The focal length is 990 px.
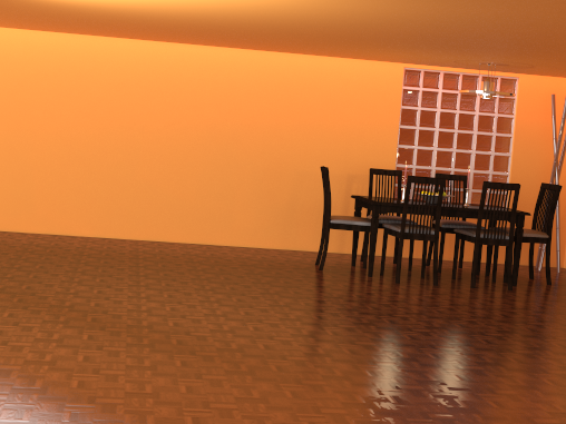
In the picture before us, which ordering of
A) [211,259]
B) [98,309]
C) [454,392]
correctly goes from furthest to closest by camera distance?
1. [211,259]
2. [98,309]
3. [454,392]

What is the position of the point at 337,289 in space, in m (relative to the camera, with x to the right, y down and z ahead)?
(0.37, 0.53, 6.77)

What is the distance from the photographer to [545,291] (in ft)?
24.9

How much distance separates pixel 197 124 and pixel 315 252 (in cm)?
156

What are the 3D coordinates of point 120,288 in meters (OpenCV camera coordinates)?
(-1.00, 0.47, 6.08)

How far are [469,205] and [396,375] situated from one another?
12.5ft

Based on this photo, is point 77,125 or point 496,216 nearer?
point 496,216

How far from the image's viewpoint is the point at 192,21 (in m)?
6.39

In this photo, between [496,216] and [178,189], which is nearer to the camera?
[496,216]

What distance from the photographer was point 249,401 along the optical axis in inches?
150

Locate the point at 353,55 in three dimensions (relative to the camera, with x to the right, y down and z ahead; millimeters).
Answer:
(573, -1275, 7996)

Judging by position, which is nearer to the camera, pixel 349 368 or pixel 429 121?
pixel 349 368

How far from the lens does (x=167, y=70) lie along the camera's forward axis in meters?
8.56

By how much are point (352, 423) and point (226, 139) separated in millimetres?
5309

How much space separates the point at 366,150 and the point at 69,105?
104 inches

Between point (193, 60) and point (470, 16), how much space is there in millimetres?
3906

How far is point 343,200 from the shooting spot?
29.2ft

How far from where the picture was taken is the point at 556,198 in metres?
7.93

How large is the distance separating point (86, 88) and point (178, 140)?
92cm

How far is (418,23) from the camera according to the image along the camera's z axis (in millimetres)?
5609

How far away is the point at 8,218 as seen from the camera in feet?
27.8

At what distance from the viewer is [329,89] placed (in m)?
8.79

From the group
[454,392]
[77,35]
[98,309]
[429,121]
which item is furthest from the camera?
[429,121]
